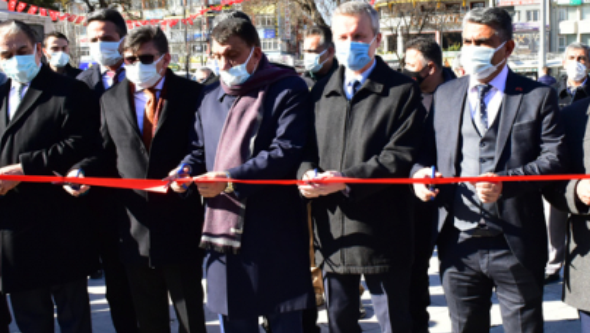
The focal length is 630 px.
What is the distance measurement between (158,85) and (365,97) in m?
1.33

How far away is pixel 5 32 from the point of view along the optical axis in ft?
12.8

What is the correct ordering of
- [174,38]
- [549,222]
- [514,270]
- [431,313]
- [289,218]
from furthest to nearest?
[174,38] > [549,222] > [431,313] > [289,218] > [514,270]

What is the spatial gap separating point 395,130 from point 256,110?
0.77m

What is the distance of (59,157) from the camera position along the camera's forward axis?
12.4 feet

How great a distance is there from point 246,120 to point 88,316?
1658mm

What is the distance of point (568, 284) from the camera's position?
9.53ft

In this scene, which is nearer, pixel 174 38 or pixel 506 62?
pixel 506 62

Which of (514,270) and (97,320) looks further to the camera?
(97,320)

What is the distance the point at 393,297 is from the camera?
10.5 ft

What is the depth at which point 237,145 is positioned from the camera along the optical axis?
342 centimetres

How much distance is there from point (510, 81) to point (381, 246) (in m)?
1.05

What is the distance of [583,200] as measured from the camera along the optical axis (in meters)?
2.70

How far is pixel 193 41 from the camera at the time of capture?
165 feet

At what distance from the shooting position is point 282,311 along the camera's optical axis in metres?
3.42

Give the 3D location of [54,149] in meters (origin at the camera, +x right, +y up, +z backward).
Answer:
(-1.38, 0.10, -3.79)

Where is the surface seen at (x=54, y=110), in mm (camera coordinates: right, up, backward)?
(-1411, 336, -3880)

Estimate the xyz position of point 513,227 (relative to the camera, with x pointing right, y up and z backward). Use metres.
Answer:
(1.03, -0.29, -2.89)

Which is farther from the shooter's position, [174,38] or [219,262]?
[174,38]

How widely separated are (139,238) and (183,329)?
610 mm

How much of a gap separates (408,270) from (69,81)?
235 cm

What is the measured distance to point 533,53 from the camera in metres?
55.9

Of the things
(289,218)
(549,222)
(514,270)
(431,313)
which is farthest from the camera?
(549,222)
